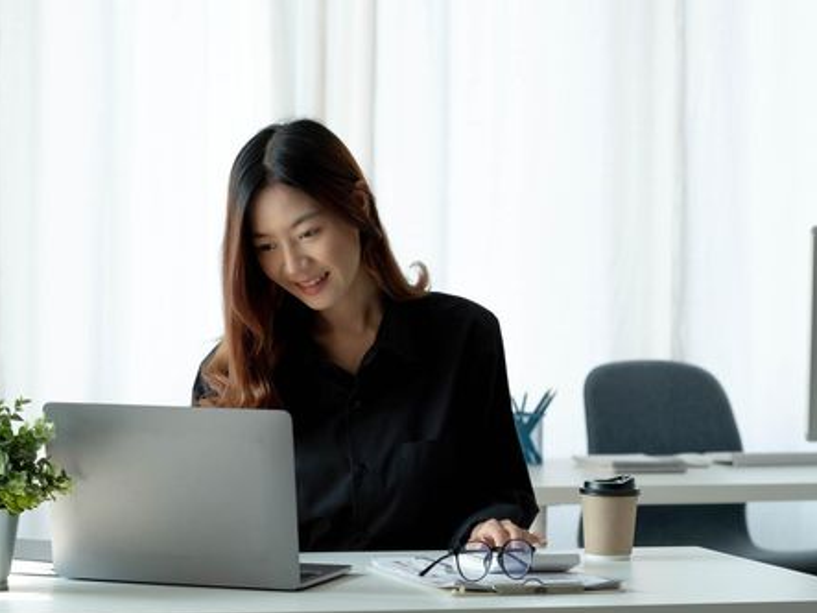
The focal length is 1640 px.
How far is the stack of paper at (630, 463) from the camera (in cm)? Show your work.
Edges: (577, 464), (686, 463)
Actual span ~ 23.7 cm
Span in pixels = sqrt((686 - 577)**2 + (464 - 463)**2) = 109 px
Depth = focal length * actual span / span in pixels = 1640 * 23.7 / 109 = 356.6 cm
